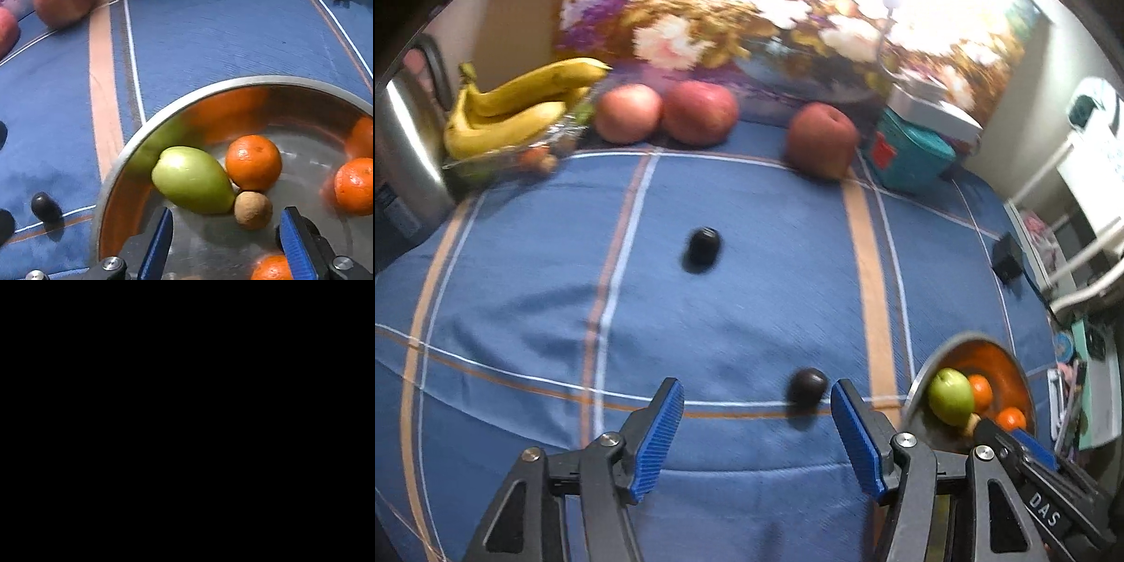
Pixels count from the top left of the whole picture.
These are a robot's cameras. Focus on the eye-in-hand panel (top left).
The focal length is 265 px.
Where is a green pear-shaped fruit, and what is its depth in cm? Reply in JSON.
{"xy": [193, 179], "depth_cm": 15.2}
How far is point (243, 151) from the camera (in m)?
0.160
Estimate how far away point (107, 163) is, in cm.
19.4
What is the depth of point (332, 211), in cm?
17.2
